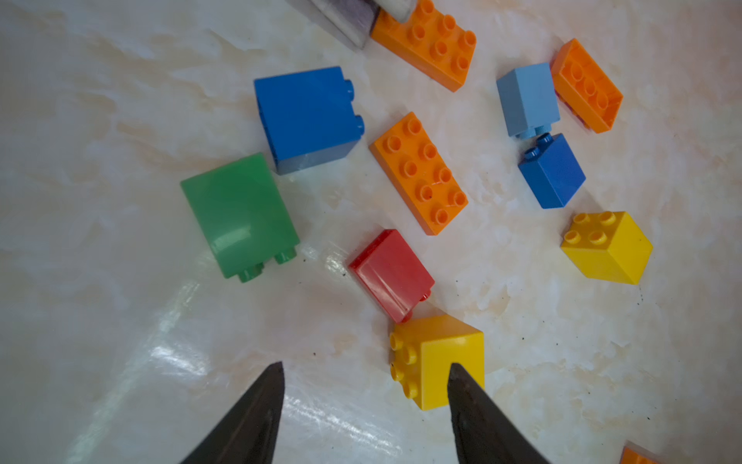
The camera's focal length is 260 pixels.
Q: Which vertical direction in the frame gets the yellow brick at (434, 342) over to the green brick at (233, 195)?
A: Up
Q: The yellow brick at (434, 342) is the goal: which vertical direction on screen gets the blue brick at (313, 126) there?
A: Down
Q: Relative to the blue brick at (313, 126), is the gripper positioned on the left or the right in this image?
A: Right
